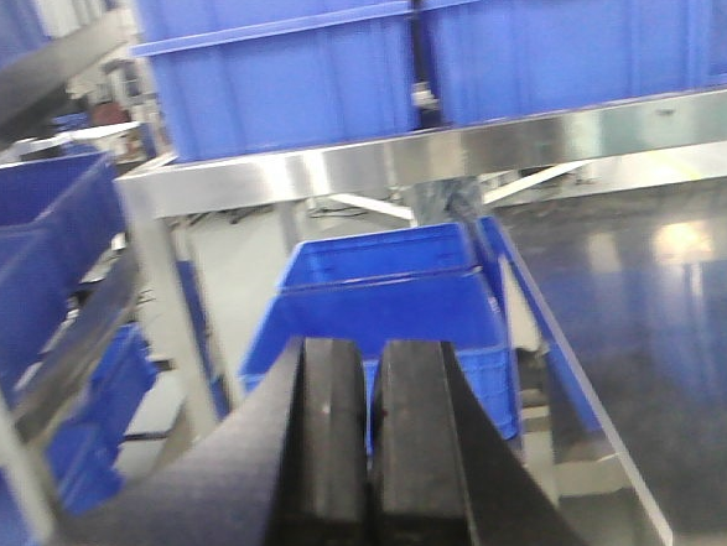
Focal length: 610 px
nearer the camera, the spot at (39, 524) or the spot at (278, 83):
spot at (278, 83)
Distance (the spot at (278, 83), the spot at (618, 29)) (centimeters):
42
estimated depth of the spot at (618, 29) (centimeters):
74
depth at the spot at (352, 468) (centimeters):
9
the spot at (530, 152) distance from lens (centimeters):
74
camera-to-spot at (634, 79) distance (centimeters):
76
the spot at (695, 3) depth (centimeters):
73
